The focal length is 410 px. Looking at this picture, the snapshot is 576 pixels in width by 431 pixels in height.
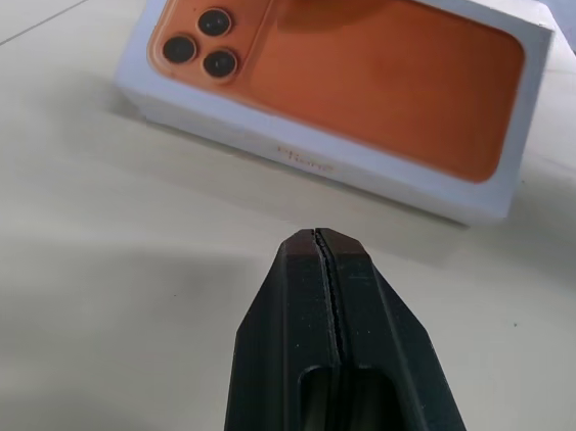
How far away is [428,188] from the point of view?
0.562ft

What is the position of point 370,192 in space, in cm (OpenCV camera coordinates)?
(4.2, -1.2, 20.7)

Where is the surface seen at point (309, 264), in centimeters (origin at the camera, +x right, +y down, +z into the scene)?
(0.4, 0.9, 7.3)

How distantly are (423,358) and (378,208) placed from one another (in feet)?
0.477

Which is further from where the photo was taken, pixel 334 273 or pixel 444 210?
pixel 444 210

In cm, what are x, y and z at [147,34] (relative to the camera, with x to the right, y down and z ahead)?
(-6.2, -8.0, 17.3)

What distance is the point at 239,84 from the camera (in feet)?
0.564

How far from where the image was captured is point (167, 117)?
0.609 ft

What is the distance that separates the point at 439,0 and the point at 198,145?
0.133m

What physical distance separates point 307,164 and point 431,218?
7.2cm

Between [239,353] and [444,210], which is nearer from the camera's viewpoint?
[239,353]

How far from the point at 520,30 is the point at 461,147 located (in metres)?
0.066

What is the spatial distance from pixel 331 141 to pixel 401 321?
11.4 centimetres

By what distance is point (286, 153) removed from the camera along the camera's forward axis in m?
0.181

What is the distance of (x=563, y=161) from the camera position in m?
0.272

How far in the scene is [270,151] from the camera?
0.184 m

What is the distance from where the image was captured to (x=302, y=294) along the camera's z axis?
0.066m

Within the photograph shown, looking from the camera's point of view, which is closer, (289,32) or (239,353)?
(239,353)

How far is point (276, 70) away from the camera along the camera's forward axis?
173 mm

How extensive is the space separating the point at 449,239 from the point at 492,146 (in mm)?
49

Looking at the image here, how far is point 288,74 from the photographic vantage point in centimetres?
17.3
